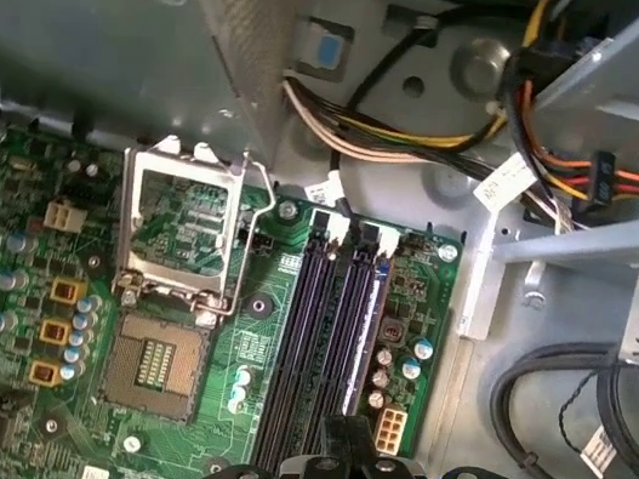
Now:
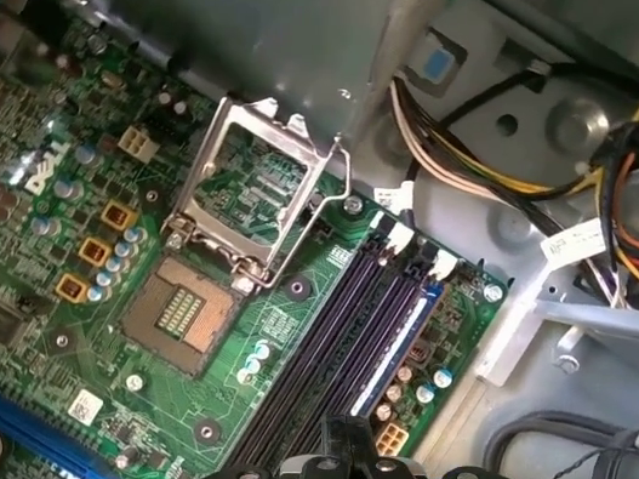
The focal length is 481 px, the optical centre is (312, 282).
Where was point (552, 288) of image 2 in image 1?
[504, 229]
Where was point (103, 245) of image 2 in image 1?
[61, 323]
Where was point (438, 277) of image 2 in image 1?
[387, 254]
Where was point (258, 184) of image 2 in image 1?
[192, 219]
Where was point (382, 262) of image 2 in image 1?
[331, 256]
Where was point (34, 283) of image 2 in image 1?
[8, 379]
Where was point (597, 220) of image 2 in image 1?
[517, 154]
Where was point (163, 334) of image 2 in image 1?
[145, 389]
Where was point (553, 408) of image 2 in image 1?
[543, 343]
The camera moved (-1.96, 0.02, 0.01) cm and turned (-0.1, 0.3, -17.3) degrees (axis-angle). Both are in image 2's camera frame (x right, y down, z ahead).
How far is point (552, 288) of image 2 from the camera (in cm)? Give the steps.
Match in image 1: (504, 229)
Lens distortion: small
Without the rotation = (504, 229) rotated by (0.1, -0.3, 17.3) degrees = (508, 287)
Disparity in x = 508 - 552 = -44 px
Pixels from centre = 508 - 312 = 196 px
Depth = (focal length * move right - pixels from centre * move ahead) / disparity = (481 * (-1.96) - 196 * 0.01) / (-44) = (-942.76 - 1.96) / (-44) = -944.72 / (-44) = 21.5 cm
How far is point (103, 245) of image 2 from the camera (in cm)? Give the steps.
Match in image 1: (61, 323)
Lens distortion: small
Without the rotation = (61, 323) rotated by (0.1, -0.3, 17.3) degrees = (57, 245)
Disparity in x = 57 - 103 = -46 px
Pixels from centre = 57 - 312 = -255 px
Depth = (focal length * move right - pixels from centre * move ahead) / disparity = (481 * (-1.96) - (-255) * 0.01) / (-46) = (-942.76 - (-2.55)) / (-46) = -940.21 / (-46) = 20.4 cm
